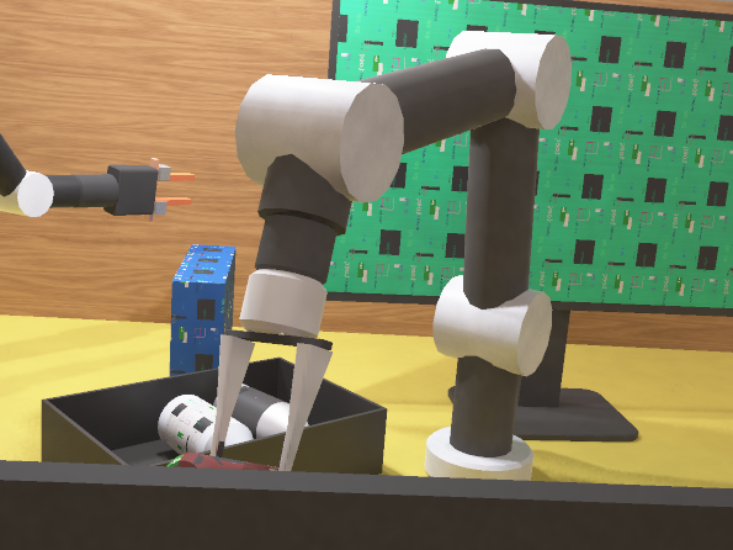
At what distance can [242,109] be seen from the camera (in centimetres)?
70.0

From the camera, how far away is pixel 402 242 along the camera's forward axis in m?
1.135

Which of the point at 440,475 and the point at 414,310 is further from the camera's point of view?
the point at 414,310

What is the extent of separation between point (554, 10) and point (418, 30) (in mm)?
167

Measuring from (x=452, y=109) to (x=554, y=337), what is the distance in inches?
19.79

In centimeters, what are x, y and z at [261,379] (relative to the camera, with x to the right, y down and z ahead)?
(-12.8, 12.7, 112.1)

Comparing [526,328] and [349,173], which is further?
[526,328]

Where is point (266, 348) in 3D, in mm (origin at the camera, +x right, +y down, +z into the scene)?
(-153, 113, 1413)

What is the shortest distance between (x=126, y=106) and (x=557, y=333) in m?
0.741

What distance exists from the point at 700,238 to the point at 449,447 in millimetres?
450

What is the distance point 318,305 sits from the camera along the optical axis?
674mm

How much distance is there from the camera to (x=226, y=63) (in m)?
1.417

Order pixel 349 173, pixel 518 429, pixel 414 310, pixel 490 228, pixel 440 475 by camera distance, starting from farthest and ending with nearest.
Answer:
pixel 414 310 → pixel 518 429 → pixel 440 475 → pixel 490 228 → pixel 349 173

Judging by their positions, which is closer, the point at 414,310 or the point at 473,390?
the point at 473,390

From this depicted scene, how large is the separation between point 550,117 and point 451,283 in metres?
0.207

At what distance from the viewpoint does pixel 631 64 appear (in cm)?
112.1

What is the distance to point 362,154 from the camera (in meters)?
0.679

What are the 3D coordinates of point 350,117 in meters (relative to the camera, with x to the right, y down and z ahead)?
(-0.011, -0.112, 0.657)

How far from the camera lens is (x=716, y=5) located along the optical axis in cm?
145.1

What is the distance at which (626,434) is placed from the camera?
114.7cm

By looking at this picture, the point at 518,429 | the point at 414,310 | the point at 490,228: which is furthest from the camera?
the point at 414,310

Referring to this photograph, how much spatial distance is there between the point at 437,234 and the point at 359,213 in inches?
4.03

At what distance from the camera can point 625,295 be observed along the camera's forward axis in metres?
1.189
